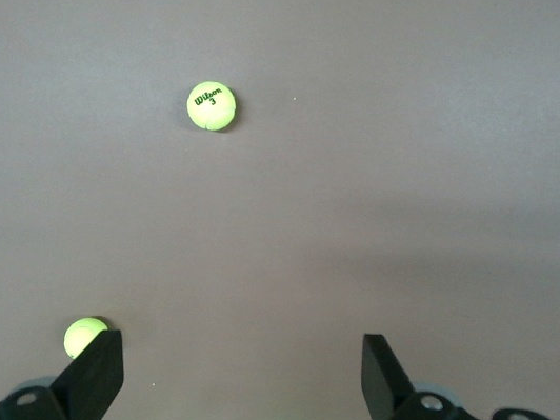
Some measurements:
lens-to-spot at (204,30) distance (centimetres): 59.9
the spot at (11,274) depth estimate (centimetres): 65.9
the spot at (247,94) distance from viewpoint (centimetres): 61.6
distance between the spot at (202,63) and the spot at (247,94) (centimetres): 8.2
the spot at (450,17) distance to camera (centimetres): 60.1
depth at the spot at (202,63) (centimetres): 60.8
